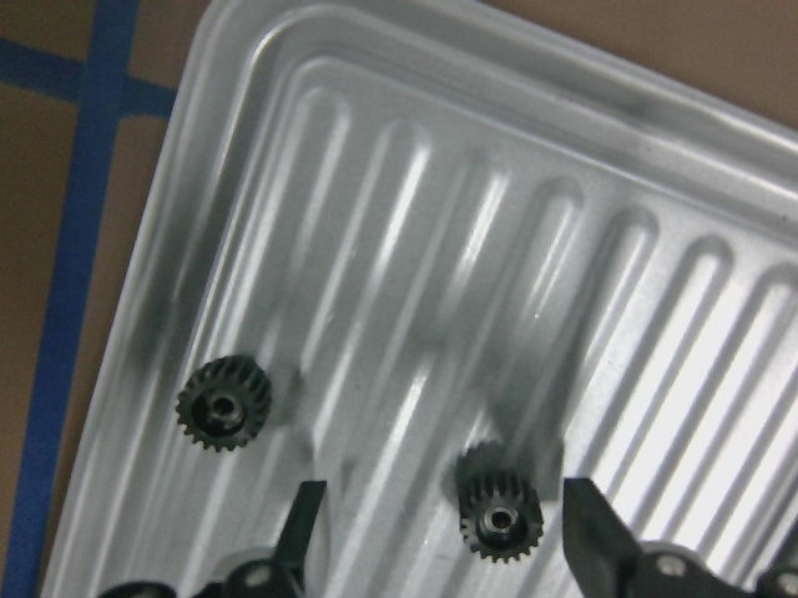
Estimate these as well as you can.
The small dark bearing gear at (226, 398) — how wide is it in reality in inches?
Around 0.9 inches
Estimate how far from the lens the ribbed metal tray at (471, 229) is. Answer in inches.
Around 5.7 inches
